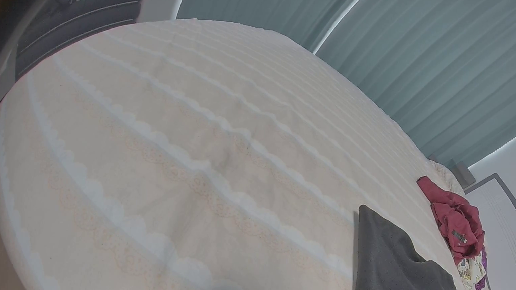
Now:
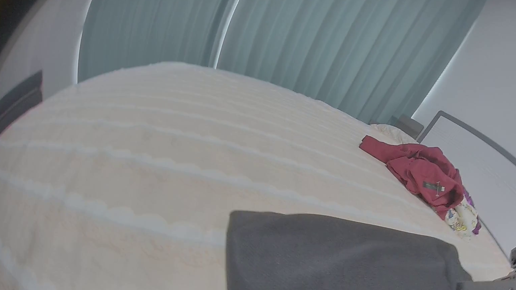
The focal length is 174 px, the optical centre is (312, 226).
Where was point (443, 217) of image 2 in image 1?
[456, 262]
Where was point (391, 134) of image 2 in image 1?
[444, 177]
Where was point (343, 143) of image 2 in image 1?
[406, 174]
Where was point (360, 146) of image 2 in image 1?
[417, 182]
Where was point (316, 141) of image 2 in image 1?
[391, 168]
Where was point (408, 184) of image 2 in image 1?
[441, 227]
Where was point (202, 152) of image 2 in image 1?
[332, 152]
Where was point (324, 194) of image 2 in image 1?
[391, 211]
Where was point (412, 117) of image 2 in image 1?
[469, 168]
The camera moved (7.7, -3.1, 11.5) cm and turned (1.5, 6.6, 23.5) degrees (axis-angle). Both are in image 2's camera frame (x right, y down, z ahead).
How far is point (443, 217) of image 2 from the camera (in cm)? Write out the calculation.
Match in image 1: (456, 262)
Lens distortion: too large to triangulate
Depth by eye ≈ 39.4 cm
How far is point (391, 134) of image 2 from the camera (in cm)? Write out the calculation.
Match in image 1: (444, 177)
Lens distortion: too large to triangulate
Depth by eye ≈ 105.8 cm
